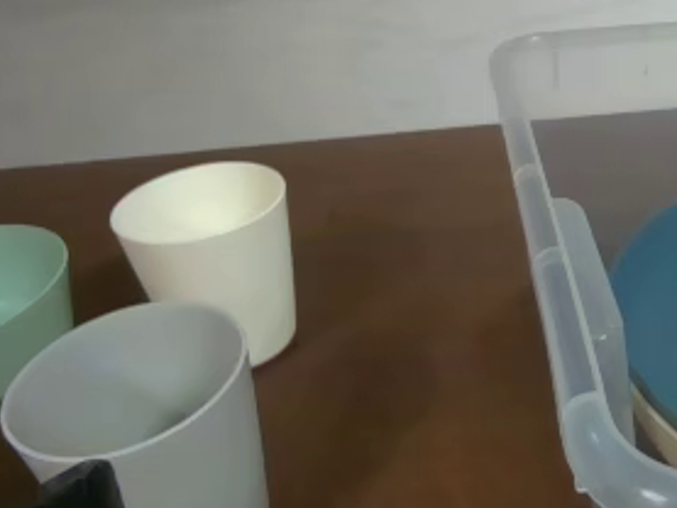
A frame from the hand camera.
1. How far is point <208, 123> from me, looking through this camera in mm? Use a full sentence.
The camera sees point <208, 123> at a depth of 638 millimeters.
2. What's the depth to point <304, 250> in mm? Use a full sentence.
Measured from the camera, point <304, 250> is 490 millimeters away.
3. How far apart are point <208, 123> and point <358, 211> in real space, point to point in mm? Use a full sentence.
The estimated distance from point <358, 211> to point <208, 123> is 177 millimeters.
